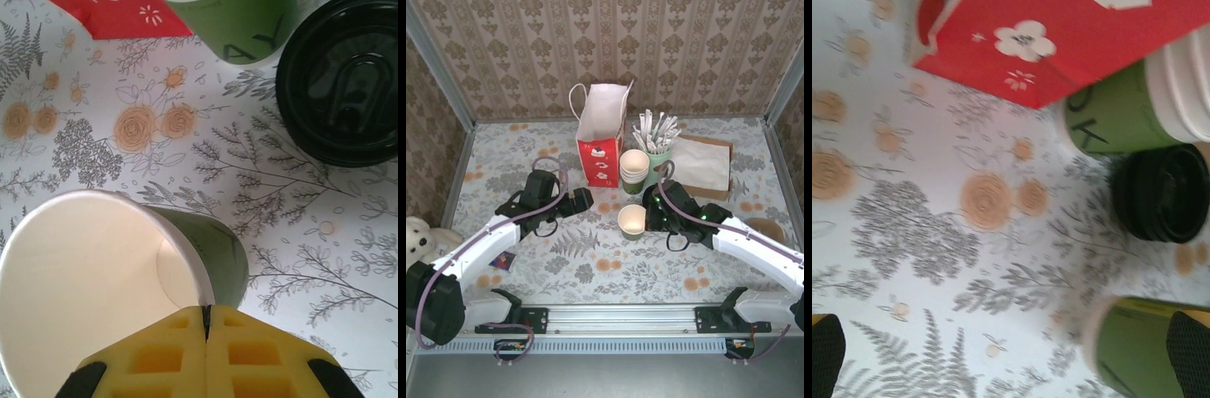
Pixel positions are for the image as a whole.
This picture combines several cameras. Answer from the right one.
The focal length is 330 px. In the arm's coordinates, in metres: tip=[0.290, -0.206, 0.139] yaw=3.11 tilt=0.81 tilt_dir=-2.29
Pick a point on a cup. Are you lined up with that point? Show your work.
Cup: at (1140, 355)
Where the gripper would land if lowered straight down: (886, 291)
Offset right in the picture ≈ 0.128 m
Offset up in the picture ≈ -0.040 m
Picture right, in the arm's axes = (cos(yaw), sin(yaw)) = (cos(3.11), sin(3.11)) = (-1.000, 0.032)
Picture up, in the arm's axes = (-sin(yaw), cos(yaw)) = (-0.032, -1.000)
Move = offset right × picture right + offset up × picture up = 0.128 × (-1.000, 0.032) + (-0.040) × (-0.032, -1.000) = (-0.127, 0.044) m
Goal = tip + move = (0.290, -0.206) + (-0.127, 0.044) = (0.163, -0.162) m
Length of the move = √((-0.127)² + 0.044²) = 0.134 m
Lined up (within 0.02 m)? 0.134 ≥ 0.02, so no
